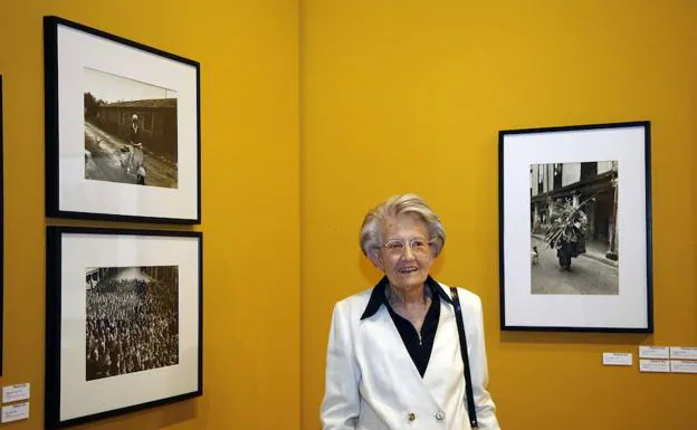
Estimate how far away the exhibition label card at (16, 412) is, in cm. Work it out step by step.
Opposite edges: (0, 415), (29, 410)
True size ≈ 9.5 cm
Size in the image = √((29 − 0)² + (415 − 410)²) = 29 px
Focal length ≈ 770 px
Depth = focal length × true size ÷ size in the image = 770 × 9.5 ÷ 29 = 252.2 cm
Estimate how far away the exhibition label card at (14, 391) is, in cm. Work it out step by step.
Opposite edges: (1, 395), (30, 390)
True size ≈ 9.2 cm
Size in the image = √((30 − 1)² + (395 − 390)²) = 29 px
Depth = focal length × true size ÷ size in the image = 770 × 9.2 ÷ 29 = 244.3 cm
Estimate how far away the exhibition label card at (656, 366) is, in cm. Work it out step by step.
Opposite edges: (639, 365), (670, 366)
True size ≈ 13.3 cm
Size in the image = √((670 − 639)² + (366 − 365)²) = 31 px
Depth = focal length × true size ÷ size in the image = 770 × 13.3 ÷ 31 = 330.4 cm
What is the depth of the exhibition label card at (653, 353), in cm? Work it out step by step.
Opposite edges: (638, 351), (669, 352)
True size ≈ 13.1 cm
Size in the image = √((669 − 638)² + (352 − 351)²) = 31 px
Depth = focal length × true size ÷ size in the image = 770 × 13.1 ÷ 31 = 325.4 cm
